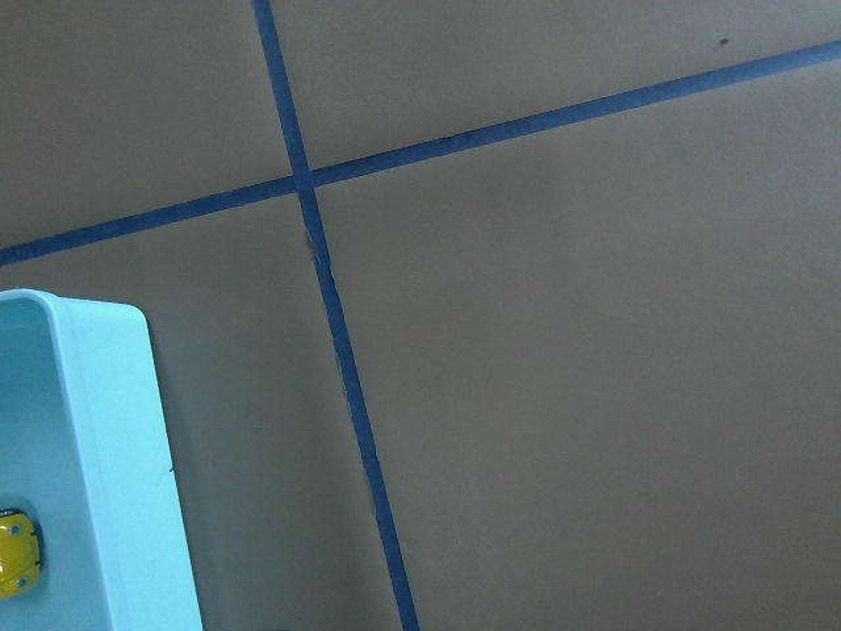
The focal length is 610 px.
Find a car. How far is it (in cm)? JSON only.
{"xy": [19, 535], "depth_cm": 35.3}
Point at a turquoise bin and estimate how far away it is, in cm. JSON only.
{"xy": [86, 466], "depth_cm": 27.4}
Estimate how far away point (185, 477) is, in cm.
37.0
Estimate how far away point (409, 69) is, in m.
0.36
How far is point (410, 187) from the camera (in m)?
0.36
